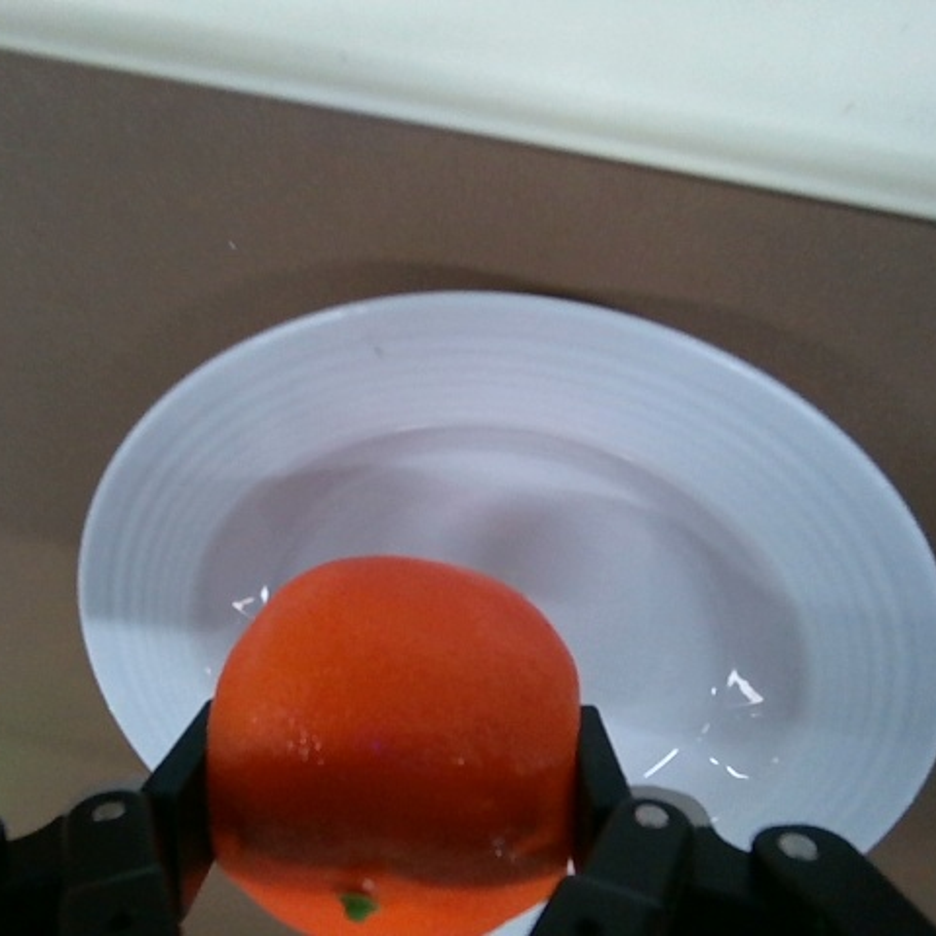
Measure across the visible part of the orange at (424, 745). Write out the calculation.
Physical size ≈ 6.4 cm
Endpoints: (209, 745), (574, 745)
Apparent size = 574 − 209 = 365 px
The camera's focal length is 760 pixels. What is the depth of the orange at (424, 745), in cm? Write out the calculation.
Depth = focal length × physical size ÷ apparent size = 760 × 6.4 ÷ 365 = 13.3 cm
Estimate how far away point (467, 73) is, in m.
0.149
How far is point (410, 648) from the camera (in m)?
0.134
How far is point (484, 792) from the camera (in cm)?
12.5
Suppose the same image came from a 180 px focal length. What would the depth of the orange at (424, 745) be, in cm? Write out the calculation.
Depth = focal length × physical size ÷ apparent size = 180 × 6.4 ÷ 365 = 3.2 cm
